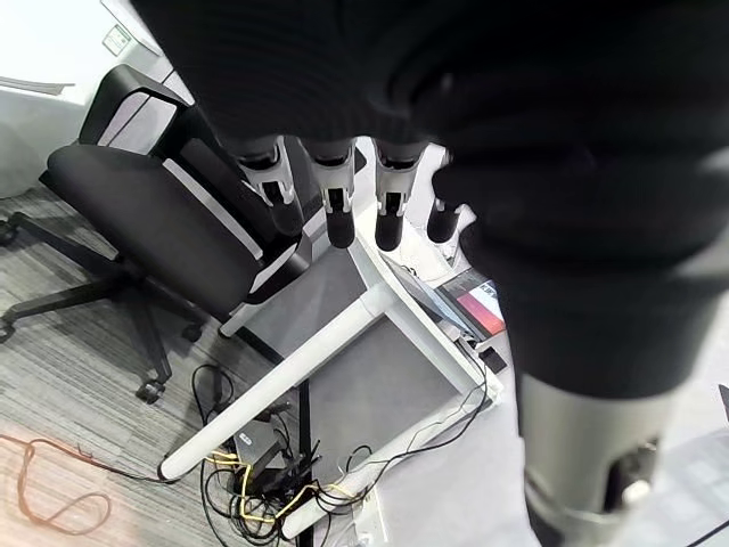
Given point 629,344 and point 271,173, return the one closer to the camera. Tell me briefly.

Looks like point 629,344.

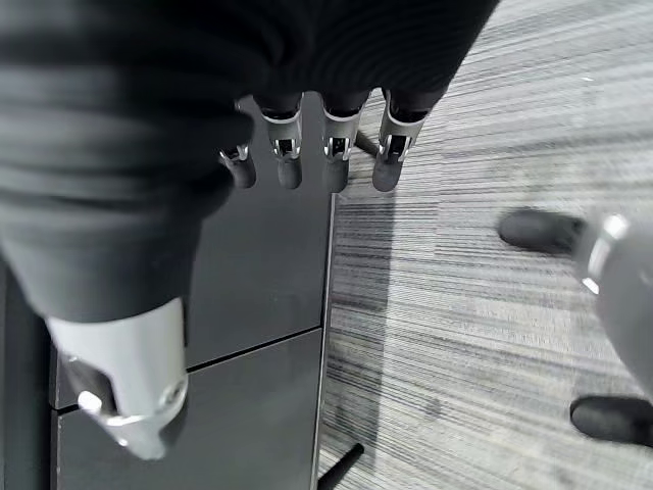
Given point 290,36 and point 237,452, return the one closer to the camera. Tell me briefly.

Looks like point 290,36.

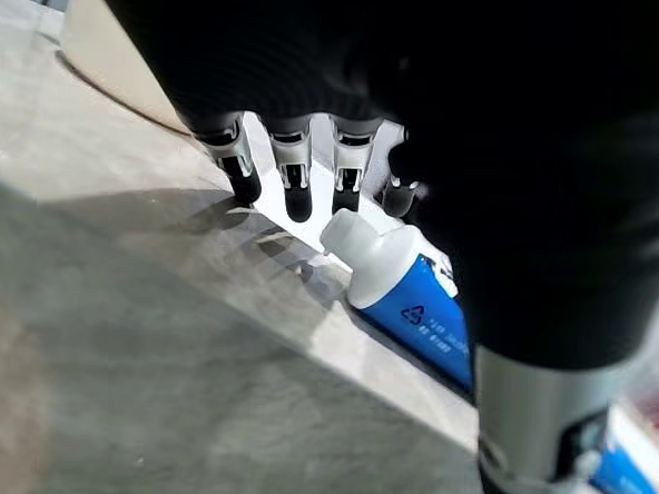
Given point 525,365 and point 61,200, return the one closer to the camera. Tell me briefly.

Looks like point 525,365.

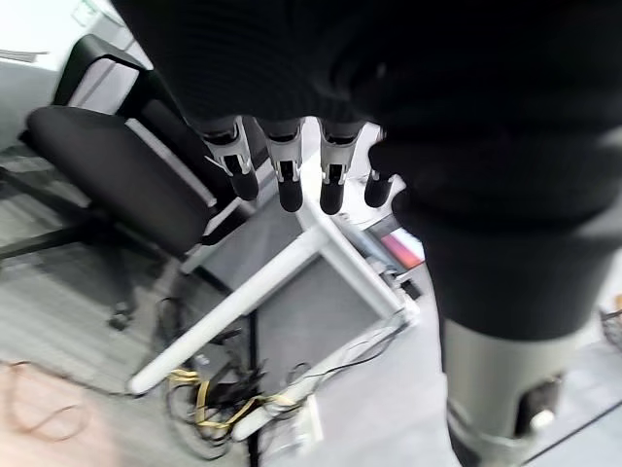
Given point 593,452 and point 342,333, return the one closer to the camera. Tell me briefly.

Looks like point 593,452.

